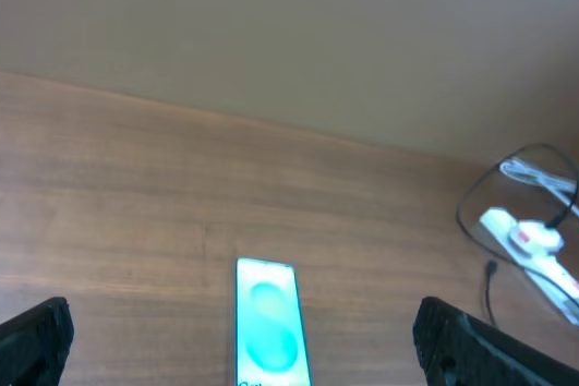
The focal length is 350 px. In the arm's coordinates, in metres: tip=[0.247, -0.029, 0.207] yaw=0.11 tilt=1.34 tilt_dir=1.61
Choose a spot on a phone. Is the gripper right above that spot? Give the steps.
Phone: at (270, 340)
Spot straight below the gripper: below the image
Error right in the image: about 0.089 m
Error up in the image: about 0.112 m
Image right, in the arm's axes = (cos(yaw), sin(yaw)) = (cos(0.11), sin(0.11)) = (0.994, 0.110)
Image up, in the arm's axes = (-sin(yaw), cos(yaw)) = (-0.110, 0.994)
Move = error right * image right + error up * image up = 0.089 * (0.994, 0.110) + 0.112 * (-0.110, 0.994) = (0.076, 0.121) m
Target = tip + move = (0.247, -0.029) + (0.076, 0.121) = (0.323, 0.092) m
Length of the move = sqrt(0.076^2 + 0.121^2) = 0.143 m
Lined up (within 0.02 m)? 0.143 >= 0.02, so no
